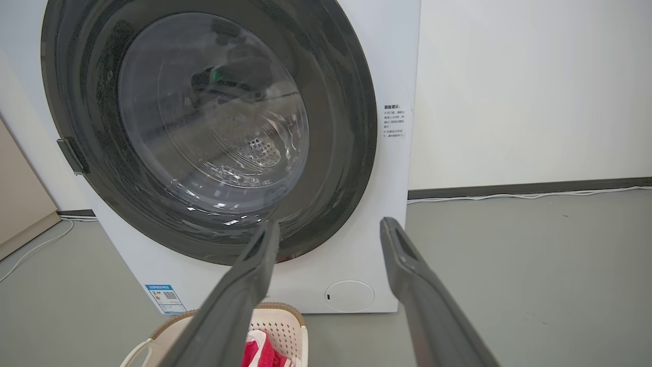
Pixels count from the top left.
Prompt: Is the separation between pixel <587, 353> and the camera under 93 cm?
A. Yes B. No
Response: A

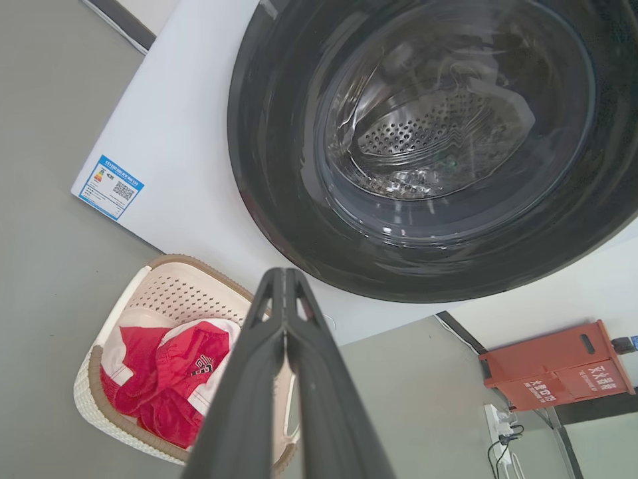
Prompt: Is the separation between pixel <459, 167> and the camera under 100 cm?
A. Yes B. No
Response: A

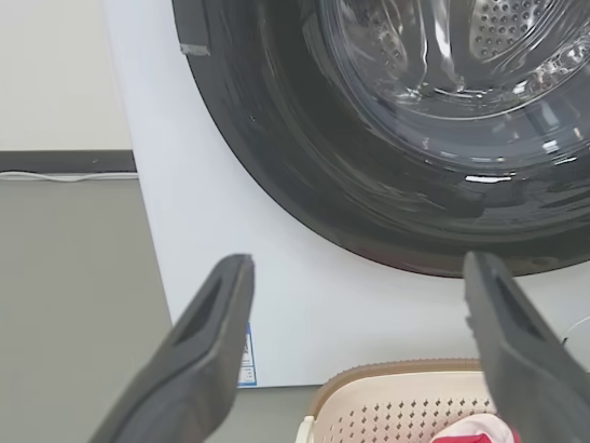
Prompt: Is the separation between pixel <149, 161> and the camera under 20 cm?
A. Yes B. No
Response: B

